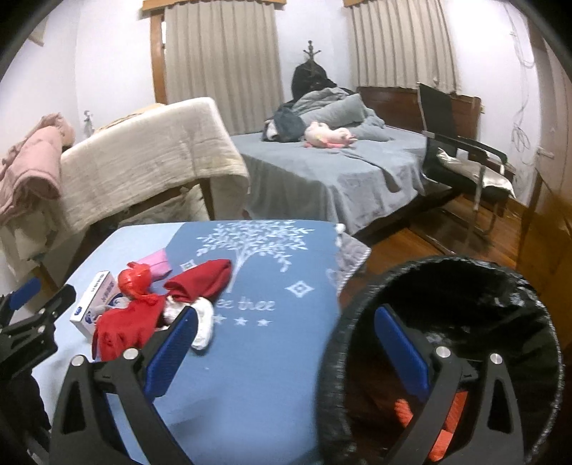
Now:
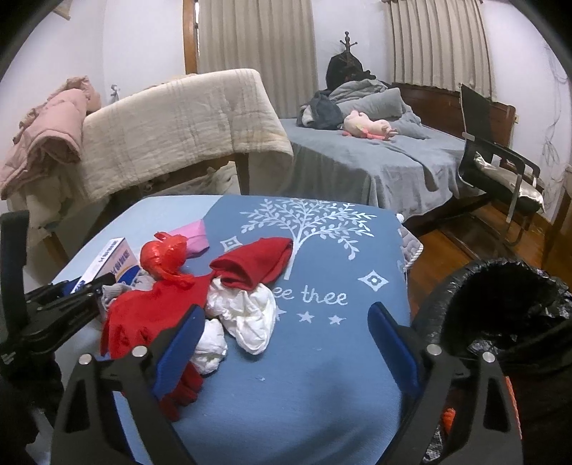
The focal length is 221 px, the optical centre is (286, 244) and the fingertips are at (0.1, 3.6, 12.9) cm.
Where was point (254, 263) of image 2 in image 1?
[193, 283]
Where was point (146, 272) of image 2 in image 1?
[124, 294]
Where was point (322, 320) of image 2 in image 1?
[253, 323]
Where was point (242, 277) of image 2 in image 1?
[185, 294]
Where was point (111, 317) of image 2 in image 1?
[98, 328]
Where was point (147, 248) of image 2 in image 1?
[122, 275]
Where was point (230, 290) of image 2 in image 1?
[179, 304]
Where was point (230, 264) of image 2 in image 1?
[176, 285]
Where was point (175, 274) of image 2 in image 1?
[144, 294]
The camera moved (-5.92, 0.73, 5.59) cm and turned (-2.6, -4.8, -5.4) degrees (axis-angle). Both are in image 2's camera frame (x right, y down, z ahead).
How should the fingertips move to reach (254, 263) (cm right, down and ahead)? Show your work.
Match in image 1: (193, 283)
Lens distortion: too large to triangulate
Depth by eye ≈ 17.4 cm
Right of the camera = (x - centre x) × depth / focal length = (254 - 286) × 17.4 / 221 = -2.5 cm
Down from the camera = (y - centre y) × depth / focal length = (263 - 244) × 17.4 / 221 = 1.5 cm
From the fingertips = (right, down, depth) - fingertips = (-2.5, 1.5, 17.4) - (0.1, 3.6, 12.9) = (-2.6, -2.1, 4.5) cm
Between the fingers? no
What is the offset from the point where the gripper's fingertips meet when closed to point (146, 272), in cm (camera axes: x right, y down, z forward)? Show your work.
Match in image 1: (124, 294)
Lens distortion: too large to triangulate
Depth by eye ≈ 22.8 cm
Right of the camera ≈ -17.1 cm
Down from the camera ≈ 3.5 cm
From the fingertips = (right, down, depth) - fingertips = (-17.1, 3.5, 22.8) - (0.1, 3.6, 12.9) = (-17.2, -0.1, 9.9) cm
Between the fingers? no
